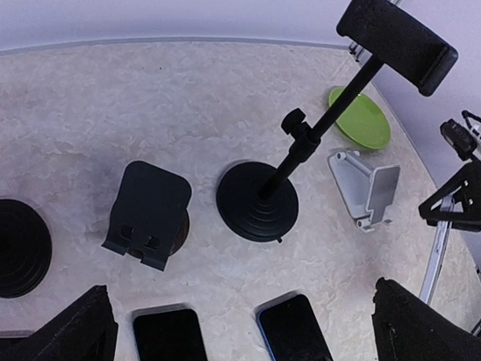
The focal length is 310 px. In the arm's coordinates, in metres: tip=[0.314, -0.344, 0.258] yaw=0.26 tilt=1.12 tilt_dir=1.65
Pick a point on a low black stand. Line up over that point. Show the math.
Low black stand: at (7, 240)
Going straight down, the gripper lands at: (163, 330)
Offset right in the picture ≈ -0.182 m
Offset up in the picture ≈ 0.063 m
Picture right, in the arm's axes = (cos(yaw), sin(yaw)) = (cos(0.26), sin(0.26)) = (0.966, 0.257)
Picture up, in the arm's axes = (-sin(yaw), cos(yaw)) = (-0.257, 0.966)
Move = offset right * picture right + offset up * picture up = -0.182 * (0.966, 0.257) + 0.063 * (-0.257, 0.966) = (-0.192, 0.014) m
New position = tip + move = (0.314, -0.344) + (-0.192, 0.014) = (0.122, -0.330) m
Distance to move = sqrt((-0.192)^2 + 0.014^2) = 0.193 m
Already lined up (within 0.02 m)? 0.193 >= 0.02, so no
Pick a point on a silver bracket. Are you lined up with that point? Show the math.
Silver bracket: at (370, 198)
Going straight down, the gripper lands at: (163, 330)
Offset right in the picture ≈ 0.267 m
Offset up in the picture ≈ 0.171 m
Picture right, in the arm's axes = (cos(yaw), sin(yaw)) = (cos(0.26), sin(0.26)) = (0.966, 0.257)
Picture up, in the arm's axes = (-sin(yaw), cos(yaw)) = (-0.257, 0.966)
Move = offset right * picture right + offset up * picture up = 0.267 * (0.966, 0.257) + 0.171 * (-0.257, 0.966) = (0.214, 0.234) m
New position = tip + move = (0.314, -0.344) + (0.214, 0.234) = (0.528, -0.110) m
Distance to move = sqrt(0.214^2 + 0.234^2) = 0.317 m
Lined up (within 0.02 m)? 0.317 >= 0.02, so no
